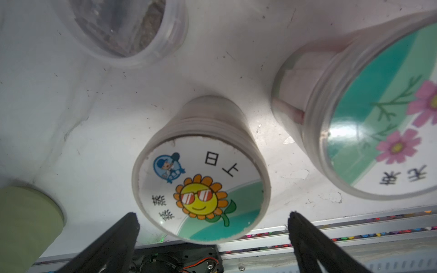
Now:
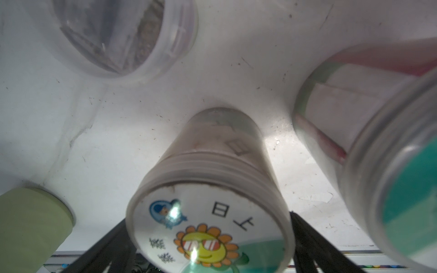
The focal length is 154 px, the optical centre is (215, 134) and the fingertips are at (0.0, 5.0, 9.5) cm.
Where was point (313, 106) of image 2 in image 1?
[284, 87]
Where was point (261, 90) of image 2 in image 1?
[243, 79]
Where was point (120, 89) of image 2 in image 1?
[118, 80]
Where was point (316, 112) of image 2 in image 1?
[286, 90]
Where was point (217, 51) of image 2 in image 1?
[205, 46]
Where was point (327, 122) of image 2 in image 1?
[292, 95]
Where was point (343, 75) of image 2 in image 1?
[303, 60]
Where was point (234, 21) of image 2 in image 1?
[218, 21]
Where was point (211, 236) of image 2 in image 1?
[204, 186]
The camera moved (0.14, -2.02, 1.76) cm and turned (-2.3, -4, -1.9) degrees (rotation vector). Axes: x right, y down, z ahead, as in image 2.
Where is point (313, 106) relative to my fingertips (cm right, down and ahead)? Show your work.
Same point in image 1: (284, 87)
Lens distortion: small, but non-square pixels can throw off triangulation
Estimated depth ≈ 9.6 cm
Right of the camera = (x - centre x) × depth / focal length = (313 - 215) × 9.6 / 154 = 6.1 cm
Down from the camera = (y - centre y) × depth / focal length = (106 - 134) × 9.6 / 154 = -1.7 cm
From the fingertips = (right, down, depth) - fingertips = (6.1, -1.7, 9.6) - (0.0, 5.0, 9.5) = (6.1, -6.7, 0.1) cm
Between the fingers? no
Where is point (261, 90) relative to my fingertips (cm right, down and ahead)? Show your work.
Same point in image 1: (243, 79)
Lens distortion: small, but non-square pixels can throw off triangulation
Estimated depth ≈ 12.4 cm
Right of the camera ≈ 3.7 cm
Down from the camera ≈ -3.3 cm
From the fingertips = (right, down, depth) - fingertips = (3.7, -3.3, 12.4) - (0.0, 5.0, 9.5) = (3.7, -8.3, 2.9) cm
Between the fingers? no
